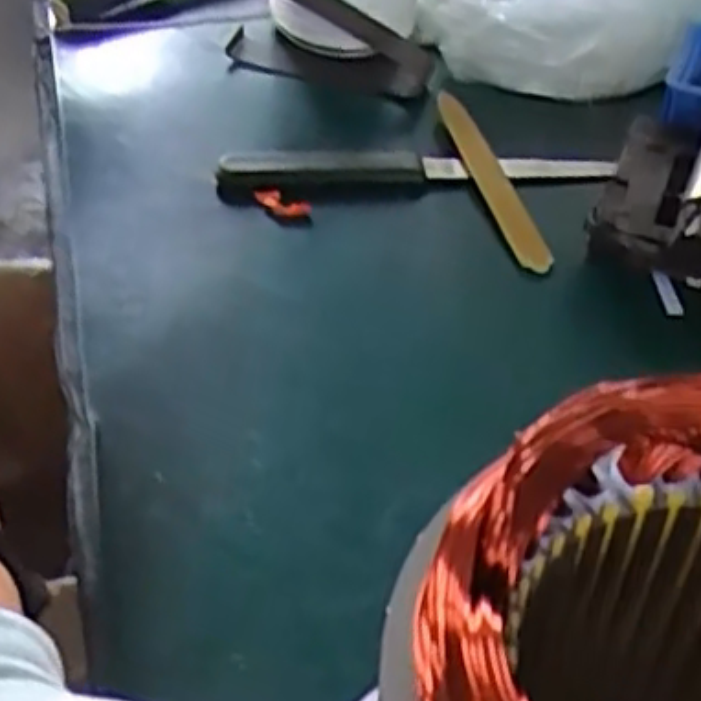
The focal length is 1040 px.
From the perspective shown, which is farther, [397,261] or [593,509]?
[397,261]

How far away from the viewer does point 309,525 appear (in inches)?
17.28

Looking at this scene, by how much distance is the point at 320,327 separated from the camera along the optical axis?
528mm

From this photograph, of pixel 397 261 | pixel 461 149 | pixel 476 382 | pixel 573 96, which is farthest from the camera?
pixel 573 96

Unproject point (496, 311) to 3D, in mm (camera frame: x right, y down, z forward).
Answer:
(78, -21, 559)

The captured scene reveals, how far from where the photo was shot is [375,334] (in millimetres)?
531

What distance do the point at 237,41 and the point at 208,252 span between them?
233mm

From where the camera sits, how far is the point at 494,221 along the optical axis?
24.17 inches

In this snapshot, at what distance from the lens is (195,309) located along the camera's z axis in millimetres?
541

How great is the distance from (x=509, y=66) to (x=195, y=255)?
26.2 cm

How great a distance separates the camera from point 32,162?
1973mm

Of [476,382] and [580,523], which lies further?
[476,382]

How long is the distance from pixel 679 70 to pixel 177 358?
1.264ft

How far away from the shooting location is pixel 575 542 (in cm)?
26.2

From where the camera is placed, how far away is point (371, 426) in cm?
48.5

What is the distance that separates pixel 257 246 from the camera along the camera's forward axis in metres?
0.581

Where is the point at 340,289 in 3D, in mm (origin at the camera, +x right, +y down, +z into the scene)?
(-5, -33, 548)

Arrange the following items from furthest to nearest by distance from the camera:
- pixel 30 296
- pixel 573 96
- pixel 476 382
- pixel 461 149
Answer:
pixel 30 296
pixel 573 96
pixel 461 149
pixel 476 382

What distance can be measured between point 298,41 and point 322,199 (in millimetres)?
191

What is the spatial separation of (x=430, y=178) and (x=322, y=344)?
161 mm

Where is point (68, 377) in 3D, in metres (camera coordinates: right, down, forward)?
(-0.136, 0.013, 0.501)

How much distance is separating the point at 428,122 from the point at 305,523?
0.343 m
